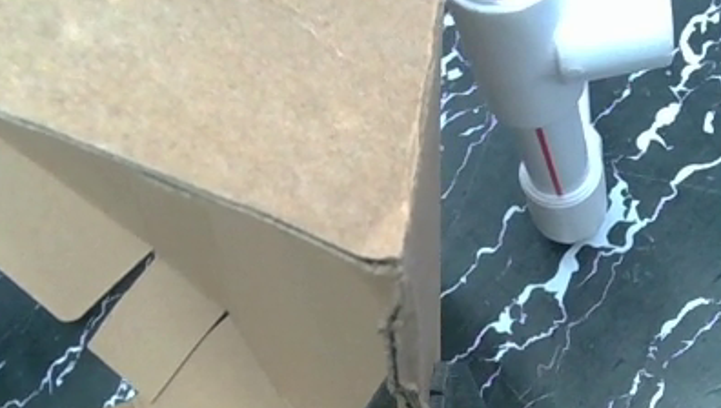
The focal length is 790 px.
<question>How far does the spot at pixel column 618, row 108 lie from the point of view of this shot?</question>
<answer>0.372 m</answer>
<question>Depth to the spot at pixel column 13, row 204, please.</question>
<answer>0.477 m</answer>
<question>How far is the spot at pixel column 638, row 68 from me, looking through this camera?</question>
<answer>0.220 m</answer>
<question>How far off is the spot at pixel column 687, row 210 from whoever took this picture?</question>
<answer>0.338 m</answer>
